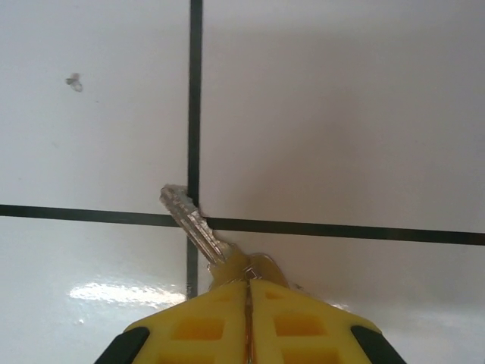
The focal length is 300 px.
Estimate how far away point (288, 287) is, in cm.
9.8
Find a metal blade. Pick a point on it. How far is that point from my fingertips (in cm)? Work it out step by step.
Where the fingertips would meet: pixel (248, 295), depth ≈ 9.3 cm
Metal blade: pixel (195, 221), depth ≈ 9.6 cm
Forward = object depth - fingertip depth = 9.6 - 9.3 = 0.3 cm
Right of the fingertips ≈ -1.7 cm
Down from the fingertips ≈ -2.3 cm
Distance = √(forward² + right² + down²) = √(0.3² + (-1.7)² + (-2.3)²) = 2.9 cm
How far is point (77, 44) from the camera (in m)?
0.090
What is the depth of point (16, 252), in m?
0.103
